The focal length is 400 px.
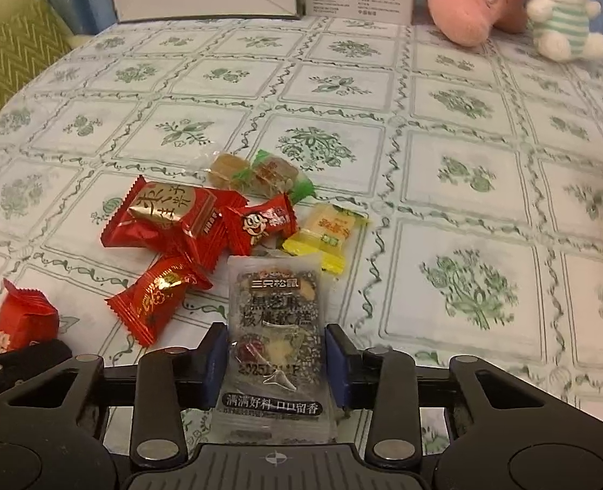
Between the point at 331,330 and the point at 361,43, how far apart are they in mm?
349

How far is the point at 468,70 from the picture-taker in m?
0.341

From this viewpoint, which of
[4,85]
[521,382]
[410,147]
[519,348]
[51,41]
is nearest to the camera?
[521,382]

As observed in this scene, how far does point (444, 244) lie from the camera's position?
8.19 inches

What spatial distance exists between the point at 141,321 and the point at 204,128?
0.549ft

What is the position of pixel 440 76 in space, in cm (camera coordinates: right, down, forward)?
(12.8, -15.1, 33.0)

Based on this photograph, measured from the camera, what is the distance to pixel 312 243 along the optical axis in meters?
0.202

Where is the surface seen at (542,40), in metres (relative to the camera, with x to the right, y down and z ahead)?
(0.279, -0.229, 0.357)

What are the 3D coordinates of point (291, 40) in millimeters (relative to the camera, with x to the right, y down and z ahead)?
(-8, -216, 391)

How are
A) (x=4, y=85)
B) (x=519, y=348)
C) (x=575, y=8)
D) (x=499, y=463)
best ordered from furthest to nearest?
(x=4, y=85)
(x=575, y=8)
(x=519, y=348)
(x=499, y=463)

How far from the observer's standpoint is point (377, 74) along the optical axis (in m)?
0.331

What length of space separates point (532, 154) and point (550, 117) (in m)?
0.072

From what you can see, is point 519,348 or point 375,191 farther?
point 375,191

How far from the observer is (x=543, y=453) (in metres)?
0.052

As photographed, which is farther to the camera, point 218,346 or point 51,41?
point 51,41

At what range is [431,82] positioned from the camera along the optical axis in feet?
1.050

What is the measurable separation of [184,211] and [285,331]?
8.6 centimetres

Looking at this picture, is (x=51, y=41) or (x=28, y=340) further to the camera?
(x=51, y=41)

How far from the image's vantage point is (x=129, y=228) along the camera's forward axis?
0.193 metres

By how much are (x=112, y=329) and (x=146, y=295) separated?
0.029 m

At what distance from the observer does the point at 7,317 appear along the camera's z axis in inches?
5.62

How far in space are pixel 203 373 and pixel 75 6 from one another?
142.5 centimetres

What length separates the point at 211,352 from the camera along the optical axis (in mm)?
107
